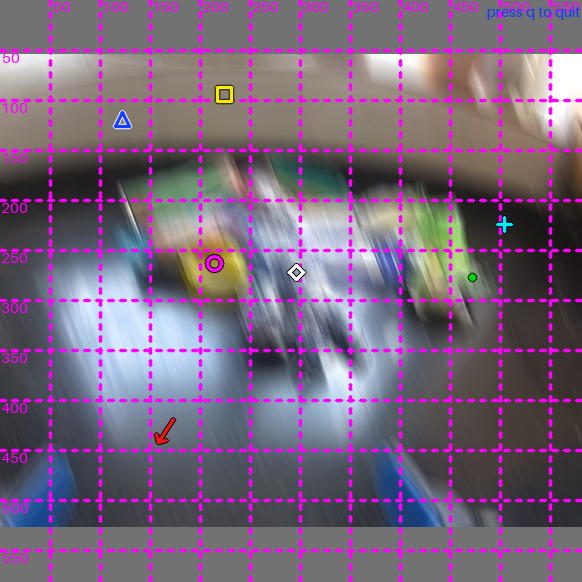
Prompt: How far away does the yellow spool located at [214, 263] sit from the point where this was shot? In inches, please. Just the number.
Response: 13.0

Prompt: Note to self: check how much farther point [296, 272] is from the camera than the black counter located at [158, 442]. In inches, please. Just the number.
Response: 3.8

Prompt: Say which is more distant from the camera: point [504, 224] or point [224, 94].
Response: point [504, 224]

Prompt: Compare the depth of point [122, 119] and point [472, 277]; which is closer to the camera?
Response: point [472, 277]

